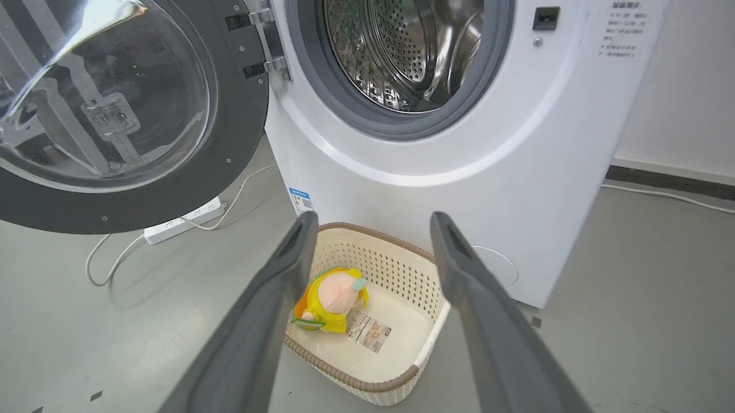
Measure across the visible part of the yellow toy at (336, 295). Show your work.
True size ≈ 12.9 cm
Edges: (310, 329), (357, 269)
Size in the image = √((357 - 310)² + (329 - 269)²) = 76 px
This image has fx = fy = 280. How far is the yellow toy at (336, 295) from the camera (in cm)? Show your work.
Depth = focal length · true size / size in the image = 280 · 12.9 / 76 = 47.5 cm
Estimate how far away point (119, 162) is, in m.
0.398
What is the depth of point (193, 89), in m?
0.421
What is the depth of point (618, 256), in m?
0.595
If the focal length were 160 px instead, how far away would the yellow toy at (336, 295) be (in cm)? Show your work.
Depth = focal length · true size / size in the image = 160 · 12.9 / 76 = 27.2 cm
